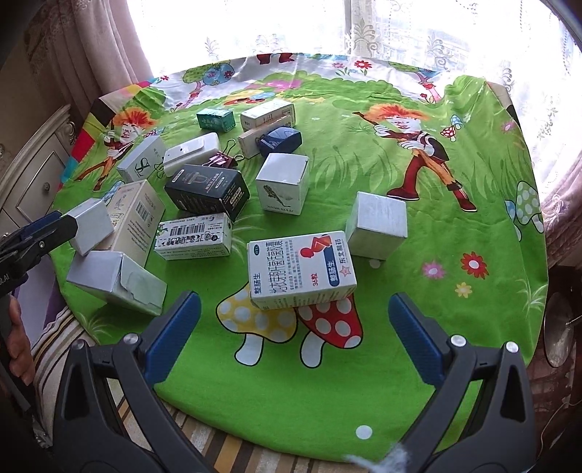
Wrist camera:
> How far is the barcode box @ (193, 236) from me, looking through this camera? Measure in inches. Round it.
7
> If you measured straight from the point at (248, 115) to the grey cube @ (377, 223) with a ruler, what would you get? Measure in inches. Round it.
9
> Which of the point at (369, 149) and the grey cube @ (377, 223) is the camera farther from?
point at (369, 149)
